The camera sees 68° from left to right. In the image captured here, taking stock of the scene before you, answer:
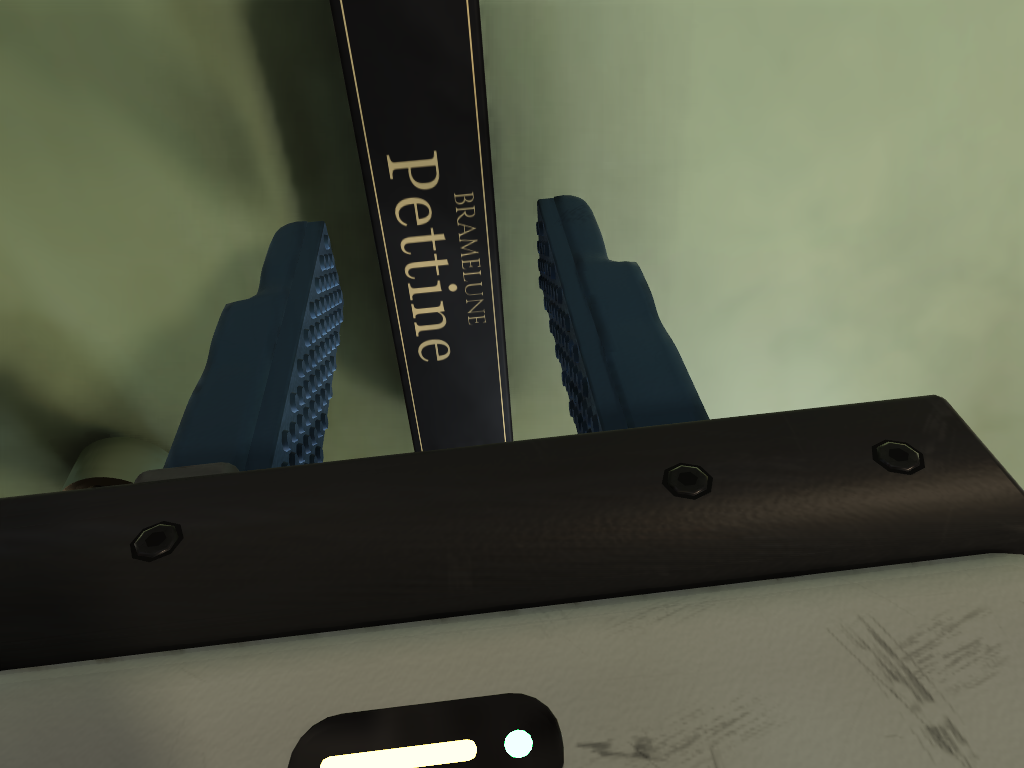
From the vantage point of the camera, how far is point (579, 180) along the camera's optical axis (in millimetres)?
180

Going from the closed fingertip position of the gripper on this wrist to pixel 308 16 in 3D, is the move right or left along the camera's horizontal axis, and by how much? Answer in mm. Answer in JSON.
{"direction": "left", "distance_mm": 25}

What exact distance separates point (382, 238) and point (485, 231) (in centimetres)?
2.0

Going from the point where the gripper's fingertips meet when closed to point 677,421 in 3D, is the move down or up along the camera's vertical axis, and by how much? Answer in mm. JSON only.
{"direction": "down", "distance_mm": 33}

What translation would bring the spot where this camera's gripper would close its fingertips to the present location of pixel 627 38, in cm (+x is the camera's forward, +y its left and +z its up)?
(0.1, -4.0, 4.5)

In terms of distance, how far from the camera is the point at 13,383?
0.659ft

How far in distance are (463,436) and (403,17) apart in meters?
0.094

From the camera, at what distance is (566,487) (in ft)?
0.241

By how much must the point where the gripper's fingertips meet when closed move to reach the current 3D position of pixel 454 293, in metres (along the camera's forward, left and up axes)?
(-0.001, -0.004, -0.009)

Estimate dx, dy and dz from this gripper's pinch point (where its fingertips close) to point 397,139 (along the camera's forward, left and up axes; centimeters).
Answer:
(-2.2, 0.5, 1.6)

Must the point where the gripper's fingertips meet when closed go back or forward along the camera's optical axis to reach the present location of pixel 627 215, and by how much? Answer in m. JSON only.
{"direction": "forward", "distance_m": 0.026}

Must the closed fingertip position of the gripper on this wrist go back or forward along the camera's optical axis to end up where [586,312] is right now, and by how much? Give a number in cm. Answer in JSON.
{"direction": "back", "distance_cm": 4.0}

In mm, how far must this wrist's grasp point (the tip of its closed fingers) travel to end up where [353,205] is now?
32

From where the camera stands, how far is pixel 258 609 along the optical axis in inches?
2.55

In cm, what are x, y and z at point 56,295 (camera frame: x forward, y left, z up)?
(18.6, 11.1, 2.2)

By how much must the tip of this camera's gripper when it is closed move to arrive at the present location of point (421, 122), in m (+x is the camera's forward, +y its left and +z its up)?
(-0.024, 0.000, 0.019)

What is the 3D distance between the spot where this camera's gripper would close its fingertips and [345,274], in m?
0.039

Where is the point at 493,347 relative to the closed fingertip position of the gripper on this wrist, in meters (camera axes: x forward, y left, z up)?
(0.008, -0.012, -0.020)

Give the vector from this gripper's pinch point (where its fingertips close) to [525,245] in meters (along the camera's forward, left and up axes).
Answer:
(0.029, -0.019, 0.007)
